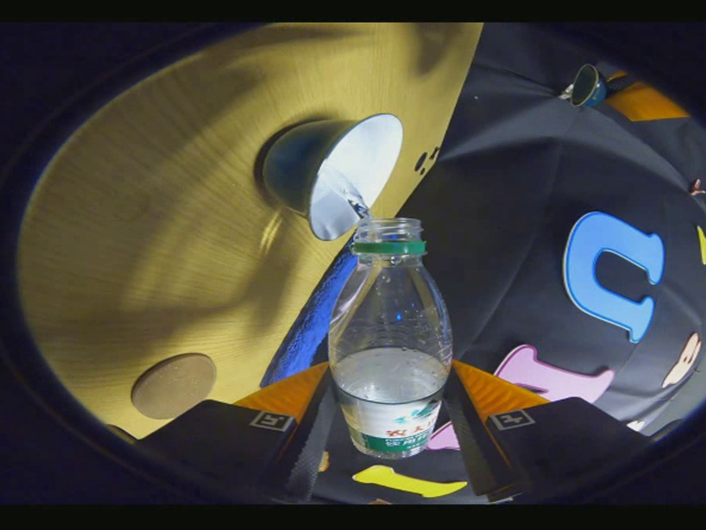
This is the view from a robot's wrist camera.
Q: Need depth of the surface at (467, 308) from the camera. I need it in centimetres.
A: 50.0 cm
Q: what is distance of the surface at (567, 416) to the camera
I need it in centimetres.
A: 5.2 cm
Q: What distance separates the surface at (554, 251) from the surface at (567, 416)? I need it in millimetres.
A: 586 mm
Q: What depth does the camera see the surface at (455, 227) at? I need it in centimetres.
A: 61.2 cm
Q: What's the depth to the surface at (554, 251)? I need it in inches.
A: 18.7 in
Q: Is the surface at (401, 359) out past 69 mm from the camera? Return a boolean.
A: true
